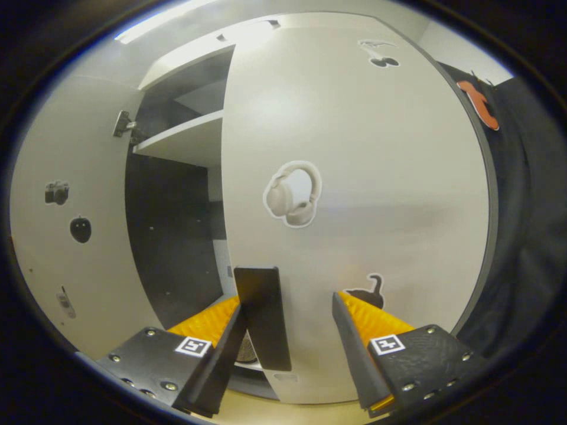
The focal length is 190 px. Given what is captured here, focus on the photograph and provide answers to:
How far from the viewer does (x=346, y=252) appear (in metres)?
0.129

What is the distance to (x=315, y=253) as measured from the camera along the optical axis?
5.21 inches

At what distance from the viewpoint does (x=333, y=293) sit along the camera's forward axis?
0.132m

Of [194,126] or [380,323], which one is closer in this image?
[380,323]

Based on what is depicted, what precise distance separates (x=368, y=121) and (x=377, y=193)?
0.204 feet

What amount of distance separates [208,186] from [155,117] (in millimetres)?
272

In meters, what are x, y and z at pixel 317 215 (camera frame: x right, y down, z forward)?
(0.024, 0.003, 0.130)

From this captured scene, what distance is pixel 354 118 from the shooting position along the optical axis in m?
0.118

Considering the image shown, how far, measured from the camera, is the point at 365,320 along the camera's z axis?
0.089 meters

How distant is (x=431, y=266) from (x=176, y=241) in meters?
0.446

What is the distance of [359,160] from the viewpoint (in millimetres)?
121

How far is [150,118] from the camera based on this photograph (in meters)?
0.266

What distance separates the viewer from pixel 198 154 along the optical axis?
34.6 cm

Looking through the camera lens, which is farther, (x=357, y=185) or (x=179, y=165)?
(x=179, y=165)

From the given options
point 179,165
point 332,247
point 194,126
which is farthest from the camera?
point 179,165

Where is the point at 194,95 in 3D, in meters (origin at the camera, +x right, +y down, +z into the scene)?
(-0.203, -0.297, 0.313)

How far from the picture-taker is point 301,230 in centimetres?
13.3

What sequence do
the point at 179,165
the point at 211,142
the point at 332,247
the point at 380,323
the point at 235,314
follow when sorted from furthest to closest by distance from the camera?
the point at 179,165, the point at 211,142, the point at 332,247, the point at 235,314, the point at 380,323

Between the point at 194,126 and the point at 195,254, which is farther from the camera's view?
the point at 195,254

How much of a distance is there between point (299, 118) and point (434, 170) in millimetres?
114

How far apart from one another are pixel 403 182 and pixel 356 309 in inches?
4.19

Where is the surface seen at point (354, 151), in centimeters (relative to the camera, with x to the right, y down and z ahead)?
(4.9, -4.9, 12.1)

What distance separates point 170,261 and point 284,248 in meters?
0.336
